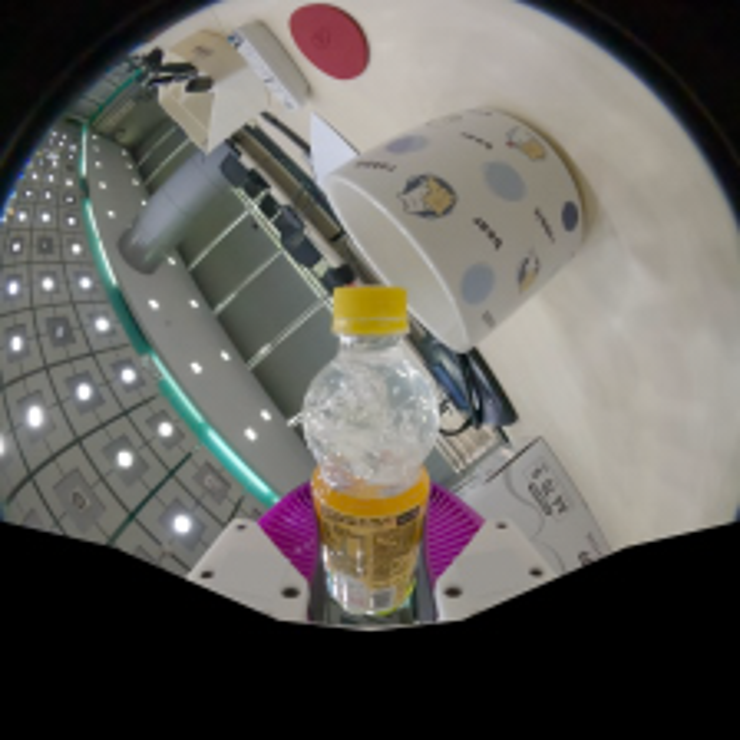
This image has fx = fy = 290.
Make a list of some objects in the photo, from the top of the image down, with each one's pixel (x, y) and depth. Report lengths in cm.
- white patterned bucket: [470, 213], 6.9 cm
- white cardboard box: [530, 487], 34.0 cm

